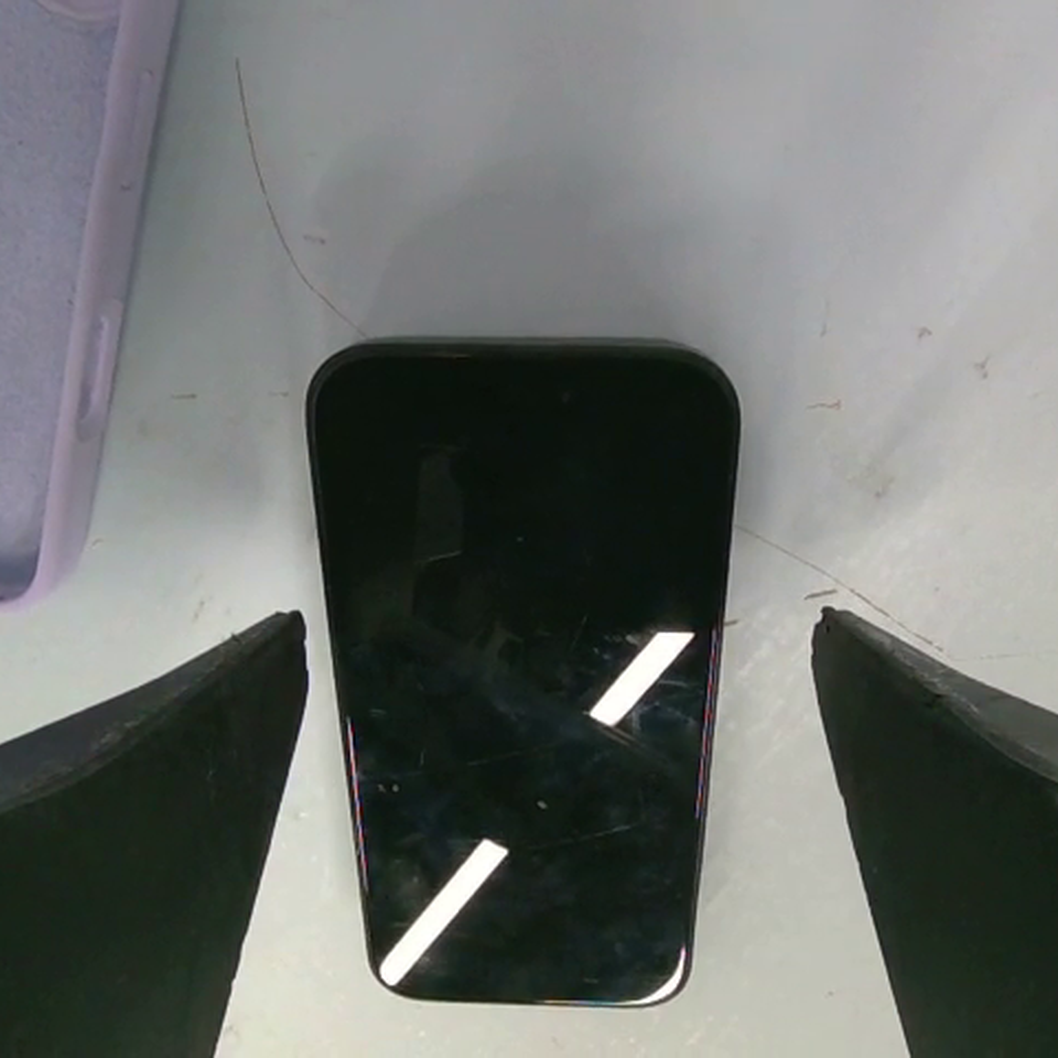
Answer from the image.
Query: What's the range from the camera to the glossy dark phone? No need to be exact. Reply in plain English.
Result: Roughly 15 cm.
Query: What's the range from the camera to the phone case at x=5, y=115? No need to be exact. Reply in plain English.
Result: Roughly 14 cm.
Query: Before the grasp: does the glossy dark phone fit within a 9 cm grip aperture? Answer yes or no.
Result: Yes.
